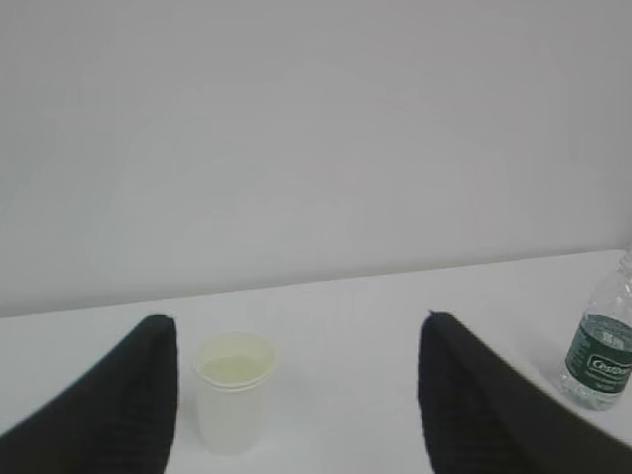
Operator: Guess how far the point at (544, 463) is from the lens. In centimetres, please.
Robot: Estimated at 7.4 cm.
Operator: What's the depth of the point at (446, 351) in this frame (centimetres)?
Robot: Somewhere near 10.5 cm.
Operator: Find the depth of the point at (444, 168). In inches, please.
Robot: It's 31.9 in away.
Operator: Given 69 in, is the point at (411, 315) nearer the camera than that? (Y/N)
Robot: Y
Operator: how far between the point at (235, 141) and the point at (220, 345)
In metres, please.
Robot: Just about 0.260 m.
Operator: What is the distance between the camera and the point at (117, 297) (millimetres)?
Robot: Depth: 742 mm.
